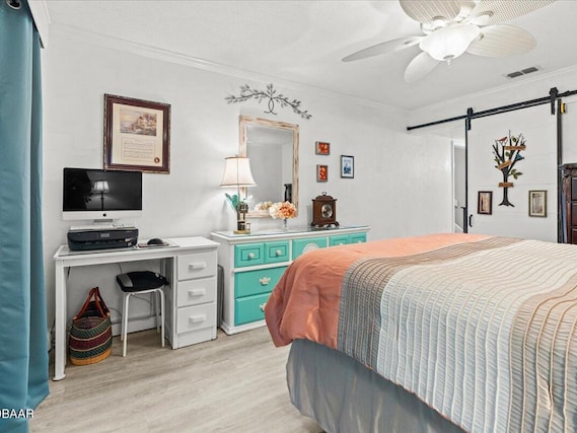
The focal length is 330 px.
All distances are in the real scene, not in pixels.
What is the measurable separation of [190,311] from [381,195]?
3.01m

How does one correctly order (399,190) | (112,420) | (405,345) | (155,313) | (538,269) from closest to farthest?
(405,345)
(538,269)
(112,420)
(155,313)
(399,190)

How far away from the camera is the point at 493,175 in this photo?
13.0ft

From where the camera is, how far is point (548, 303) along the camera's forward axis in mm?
913

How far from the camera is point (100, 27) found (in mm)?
2480

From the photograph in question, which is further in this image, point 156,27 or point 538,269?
point 156,27

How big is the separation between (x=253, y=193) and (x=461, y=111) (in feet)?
9.56

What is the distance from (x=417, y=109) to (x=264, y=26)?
301 centimetres

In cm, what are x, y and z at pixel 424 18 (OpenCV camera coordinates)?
(73, -107, 181)

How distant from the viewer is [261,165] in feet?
11.3

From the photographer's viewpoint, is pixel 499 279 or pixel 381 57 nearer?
pixel 499 279

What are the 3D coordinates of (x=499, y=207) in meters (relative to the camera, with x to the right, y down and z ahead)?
(2.46, -0.11, 3.93)

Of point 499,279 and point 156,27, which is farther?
point 156,27

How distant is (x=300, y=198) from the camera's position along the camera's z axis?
3.76 m

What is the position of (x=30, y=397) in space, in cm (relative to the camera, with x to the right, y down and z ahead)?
(-145, 101, 178)

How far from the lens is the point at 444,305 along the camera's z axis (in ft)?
3.41

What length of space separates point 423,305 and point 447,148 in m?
4.82

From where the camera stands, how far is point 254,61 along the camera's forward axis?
3.08 meters

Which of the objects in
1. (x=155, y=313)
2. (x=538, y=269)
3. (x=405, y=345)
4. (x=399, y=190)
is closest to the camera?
(x=405, y=345)

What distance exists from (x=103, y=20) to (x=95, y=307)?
2.20 meters

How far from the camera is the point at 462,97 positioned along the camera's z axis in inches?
165

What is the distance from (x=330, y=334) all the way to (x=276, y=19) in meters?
2.19

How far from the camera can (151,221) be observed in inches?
113
